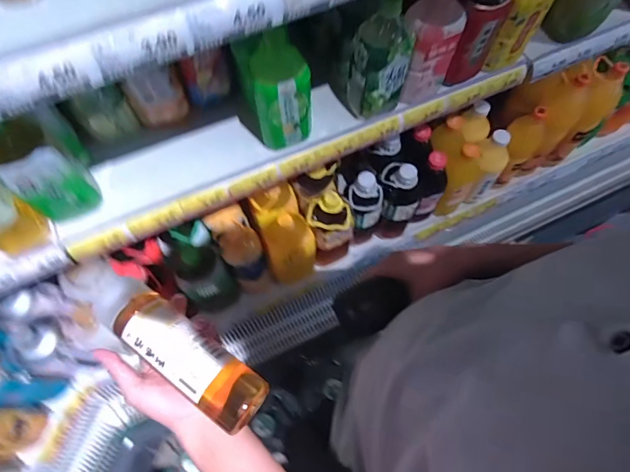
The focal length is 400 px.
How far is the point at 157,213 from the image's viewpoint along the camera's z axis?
0.694 meters

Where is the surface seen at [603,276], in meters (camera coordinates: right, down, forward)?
(0.183, 0.026, 0.254)

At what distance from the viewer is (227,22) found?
41.8 centimetres

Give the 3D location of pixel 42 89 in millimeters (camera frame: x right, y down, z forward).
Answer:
(-268, -144, 392)

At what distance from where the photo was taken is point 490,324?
30.5 centimetres

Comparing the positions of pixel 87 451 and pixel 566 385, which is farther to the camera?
pixel 87 451

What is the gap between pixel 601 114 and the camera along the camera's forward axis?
102.4cm

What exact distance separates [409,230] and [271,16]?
2.688 ft

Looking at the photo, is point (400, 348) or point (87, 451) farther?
point (87, 451)

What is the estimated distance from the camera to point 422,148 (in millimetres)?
966

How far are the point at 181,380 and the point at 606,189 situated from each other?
1.491m

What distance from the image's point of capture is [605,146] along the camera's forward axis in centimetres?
131.0

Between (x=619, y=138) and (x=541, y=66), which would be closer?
(x=541, y=66)

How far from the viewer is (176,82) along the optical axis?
671mm

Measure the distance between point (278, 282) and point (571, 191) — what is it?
1007mm

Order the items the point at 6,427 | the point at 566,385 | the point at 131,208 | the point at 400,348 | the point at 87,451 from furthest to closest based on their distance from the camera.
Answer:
the point at 87,451 > the point at 6,427 > the point at 131,208 > the point at 400,348 > the point at 566,385

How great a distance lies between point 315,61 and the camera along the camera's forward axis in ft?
2.498

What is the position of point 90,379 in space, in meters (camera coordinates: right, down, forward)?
(-0.567, 0.363, 1.007)

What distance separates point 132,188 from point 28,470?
2.429ft

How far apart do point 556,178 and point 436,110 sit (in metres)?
0.708

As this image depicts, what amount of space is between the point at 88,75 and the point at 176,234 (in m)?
0.474

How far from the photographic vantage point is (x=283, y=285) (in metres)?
1.082

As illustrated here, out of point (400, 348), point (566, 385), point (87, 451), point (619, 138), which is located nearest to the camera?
point (566, 385)
